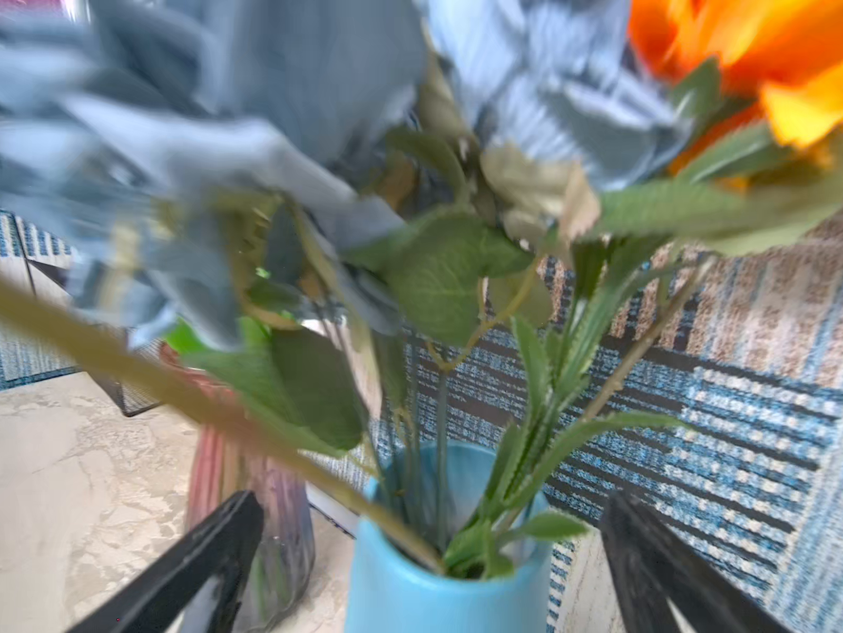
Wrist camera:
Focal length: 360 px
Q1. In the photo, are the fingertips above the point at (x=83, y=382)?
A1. Nope.

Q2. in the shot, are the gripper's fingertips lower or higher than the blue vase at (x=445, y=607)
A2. Higher.

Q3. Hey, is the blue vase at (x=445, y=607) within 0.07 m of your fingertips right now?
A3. Yep.

